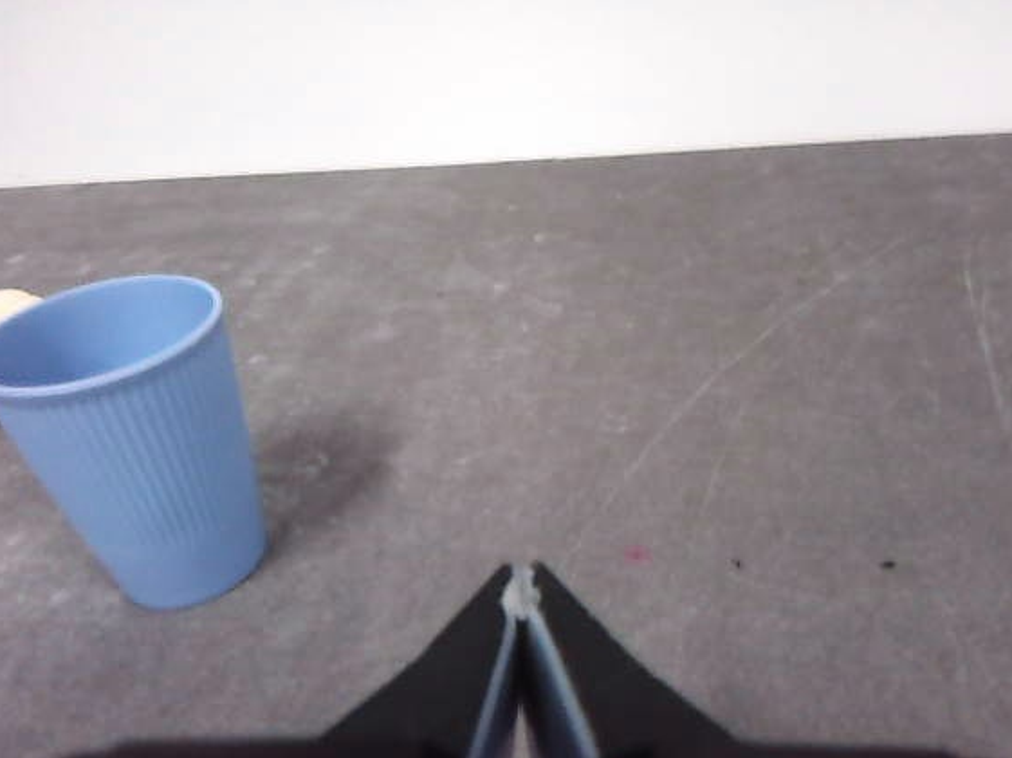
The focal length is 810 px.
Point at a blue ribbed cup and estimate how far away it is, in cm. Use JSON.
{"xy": [109, 379], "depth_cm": 24.5}
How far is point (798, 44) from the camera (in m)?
0.652
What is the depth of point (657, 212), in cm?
60.0
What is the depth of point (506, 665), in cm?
10.5
